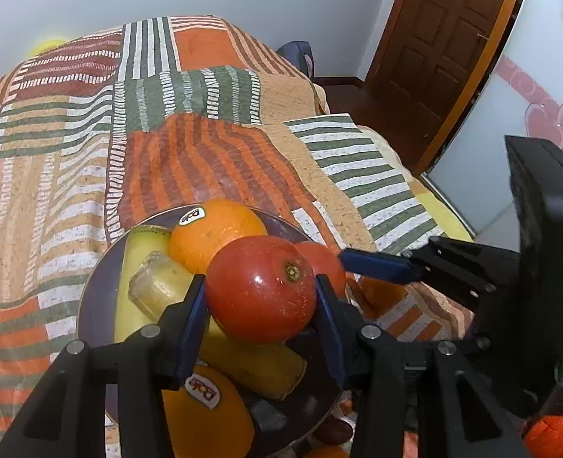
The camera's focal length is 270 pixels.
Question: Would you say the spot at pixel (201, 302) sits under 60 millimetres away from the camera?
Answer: no

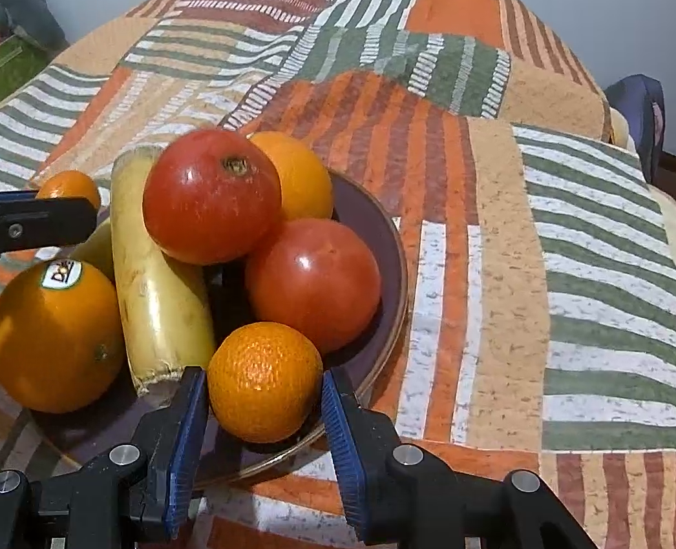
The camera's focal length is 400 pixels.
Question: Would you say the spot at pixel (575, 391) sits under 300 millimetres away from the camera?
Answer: yes

